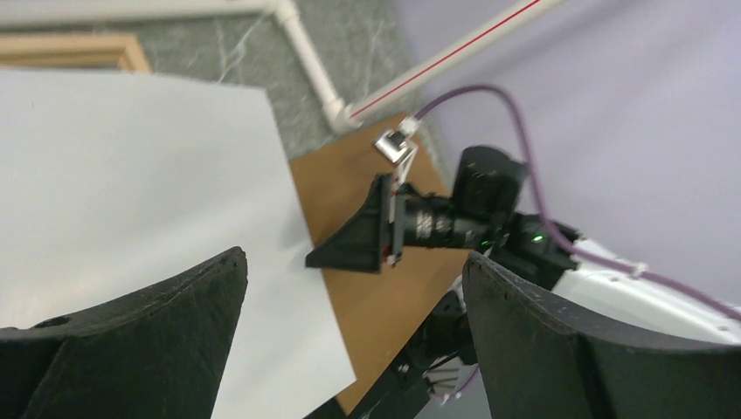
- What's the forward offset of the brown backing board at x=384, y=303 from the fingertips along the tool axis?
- The brown backing board at x=384, y=303: 16.1 cm.
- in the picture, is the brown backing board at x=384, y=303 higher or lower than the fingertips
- The brown backing board at x=384, y=303 is lower in the picture.
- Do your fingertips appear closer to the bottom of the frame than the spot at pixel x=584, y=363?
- No.
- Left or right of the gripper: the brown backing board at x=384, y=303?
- It's right for the brown backing board at x=384, y=303.
